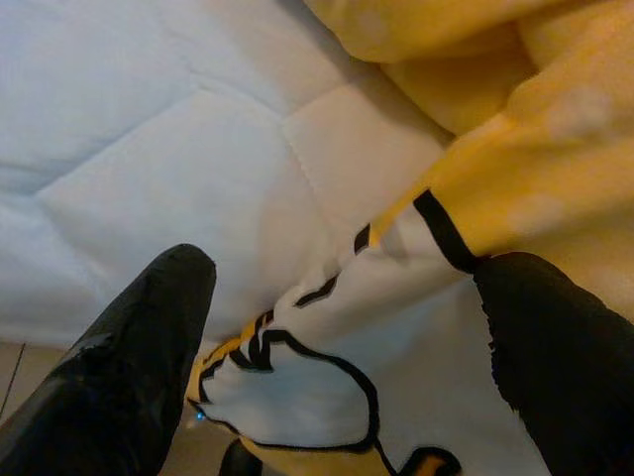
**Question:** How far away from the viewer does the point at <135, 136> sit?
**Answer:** 162mm

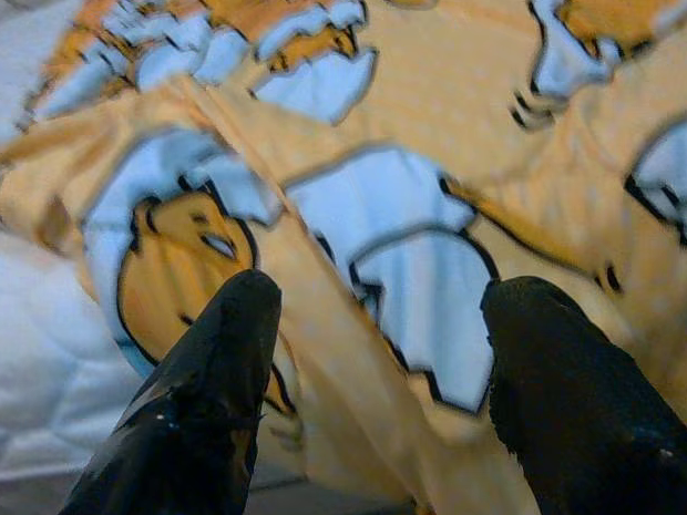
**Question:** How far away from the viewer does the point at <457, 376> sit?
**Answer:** 271mm

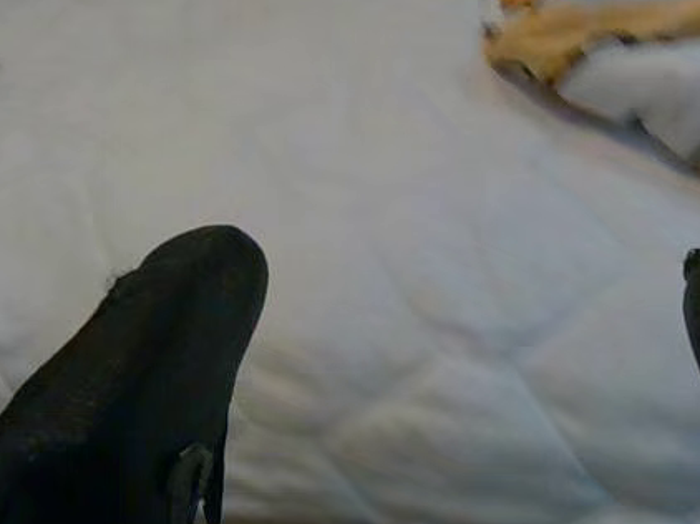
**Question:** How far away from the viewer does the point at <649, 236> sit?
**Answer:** 340mm

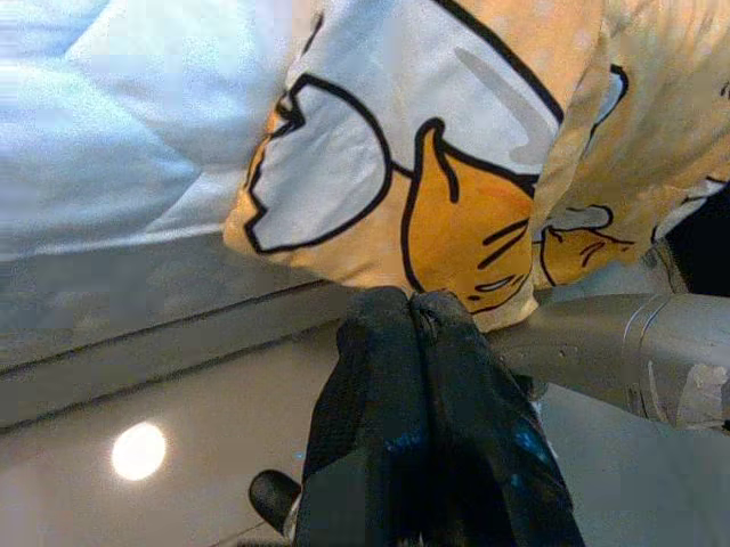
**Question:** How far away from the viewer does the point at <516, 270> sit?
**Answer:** 348mm

